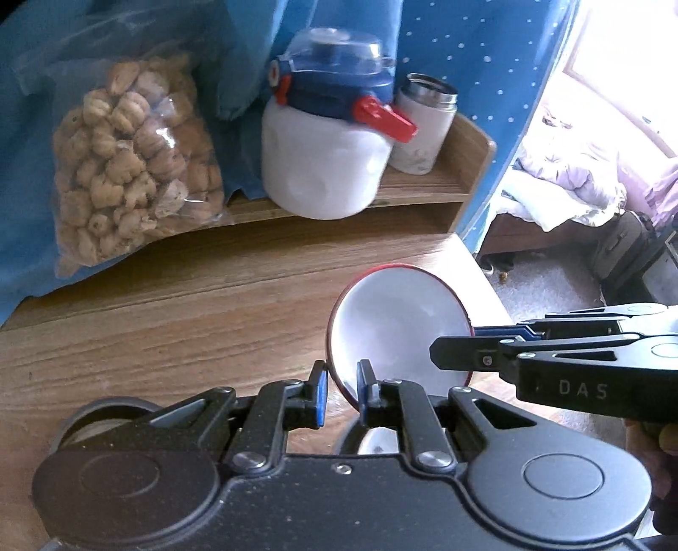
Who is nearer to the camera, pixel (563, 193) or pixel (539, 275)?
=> Pixel (563, 193).
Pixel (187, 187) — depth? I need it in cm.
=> 20.8 centimetres.
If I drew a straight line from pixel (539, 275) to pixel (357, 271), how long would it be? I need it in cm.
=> 153.0 centimetres.
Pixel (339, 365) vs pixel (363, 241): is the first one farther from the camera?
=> No.
